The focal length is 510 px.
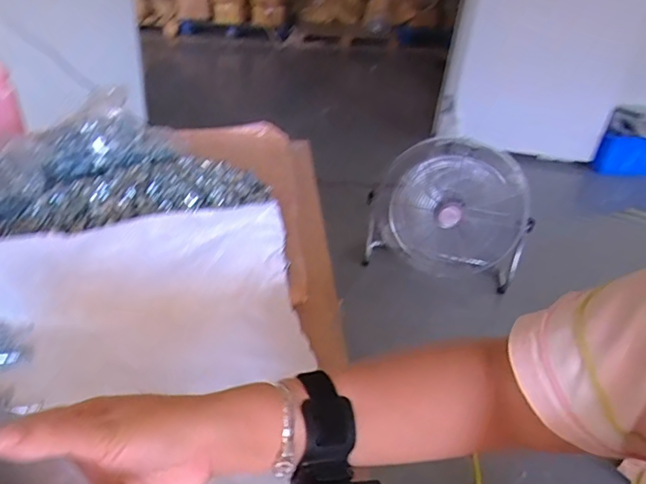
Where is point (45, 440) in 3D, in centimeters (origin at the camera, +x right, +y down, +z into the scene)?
(-15.7, 11.2, 28.1)

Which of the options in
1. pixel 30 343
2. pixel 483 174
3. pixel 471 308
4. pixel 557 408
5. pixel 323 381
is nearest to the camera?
pixel 557 408

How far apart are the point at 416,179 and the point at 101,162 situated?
113.3 centimetres

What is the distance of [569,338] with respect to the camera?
0.29m

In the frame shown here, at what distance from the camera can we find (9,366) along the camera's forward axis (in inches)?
20.53

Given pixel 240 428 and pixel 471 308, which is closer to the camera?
pixel 240 428

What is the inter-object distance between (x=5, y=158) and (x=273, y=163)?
43.9 centimetres

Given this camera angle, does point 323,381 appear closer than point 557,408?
No

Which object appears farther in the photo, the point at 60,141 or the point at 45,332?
the point at 60,141

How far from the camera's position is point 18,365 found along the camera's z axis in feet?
1.72

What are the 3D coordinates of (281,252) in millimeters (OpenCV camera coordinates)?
(-49, 13, 598)

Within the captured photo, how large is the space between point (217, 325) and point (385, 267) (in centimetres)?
140.2

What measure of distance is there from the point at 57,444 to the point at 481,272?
1692mm

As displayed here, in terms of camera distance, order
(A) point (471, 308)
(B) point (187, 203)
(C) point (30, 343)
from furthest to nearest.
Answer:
(A) point (471, 308) > (B) point (187, 203) > (C) point (30, 343)

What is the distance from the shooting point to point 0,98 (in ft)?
2.77

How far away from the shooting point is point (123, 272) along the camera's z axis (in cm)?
56.0

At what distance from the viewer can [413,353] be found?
409 millimetres

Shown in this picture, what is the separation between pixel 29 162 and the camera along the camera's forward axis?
0.73 metres

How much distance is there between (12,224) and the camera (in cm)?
68.3

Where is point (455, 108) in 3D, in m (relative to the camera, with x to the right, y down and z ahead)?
(0.629, -0.637, 2.497)

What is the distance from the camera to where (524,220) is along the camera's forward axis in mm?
1722

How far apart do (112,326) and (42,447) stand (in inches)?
11.19

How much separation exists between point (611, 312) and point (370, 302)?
5.386 ft
